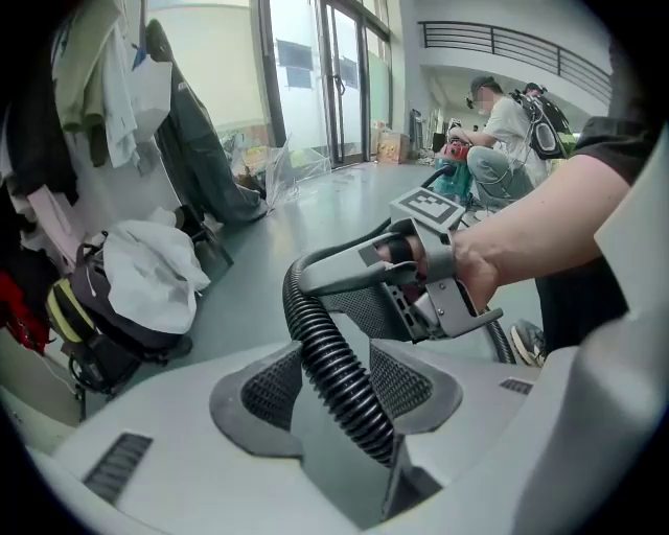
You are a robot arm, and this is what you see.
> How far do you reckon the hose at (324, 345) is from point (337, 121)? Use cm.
230.3 cm
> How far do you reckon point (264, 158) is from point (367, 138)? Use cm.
185.7 cm
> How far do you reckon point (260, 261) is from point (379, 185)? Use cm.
124.6 cm
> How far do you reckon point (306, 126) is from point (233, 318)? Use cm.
186.6 cm
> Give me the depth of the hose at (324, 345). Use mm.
108 mm
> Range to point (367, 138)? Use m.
2.040 m
